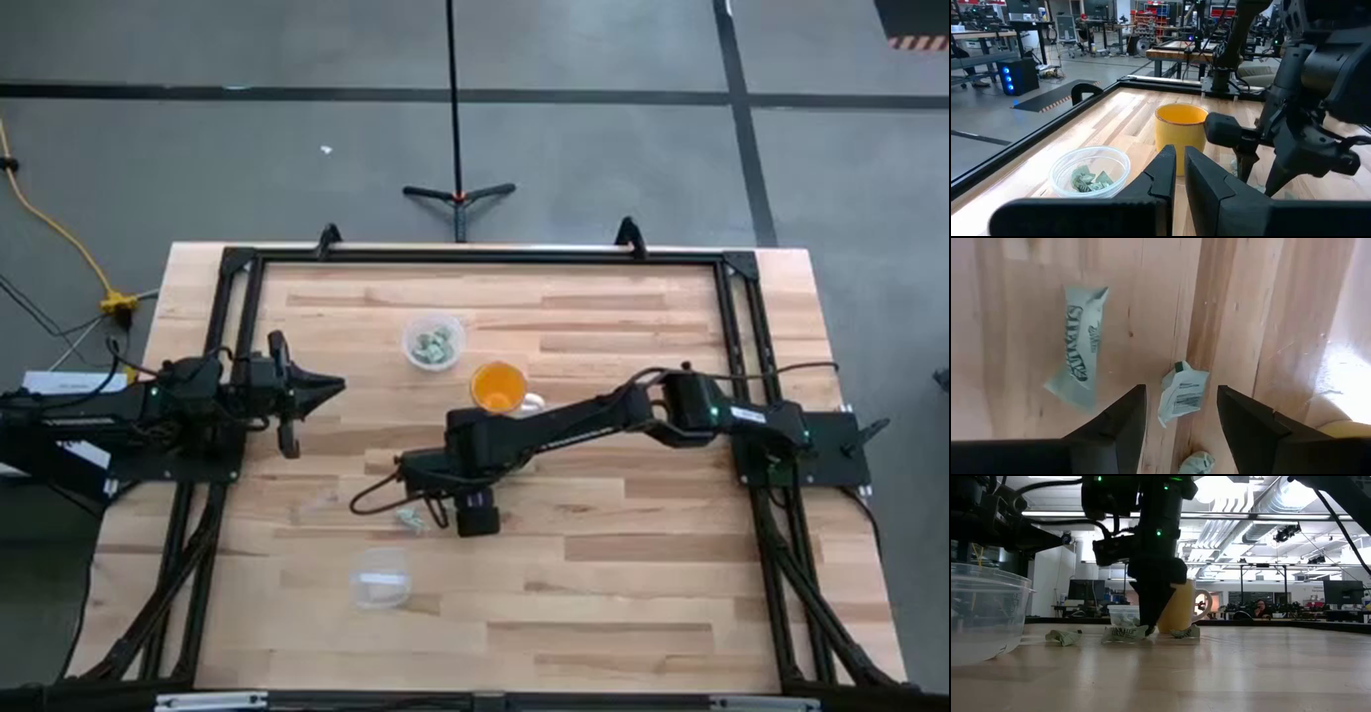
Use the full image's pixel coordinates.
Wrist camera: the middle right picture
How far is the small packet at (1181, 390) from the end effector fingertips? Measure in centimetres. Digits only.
0.7

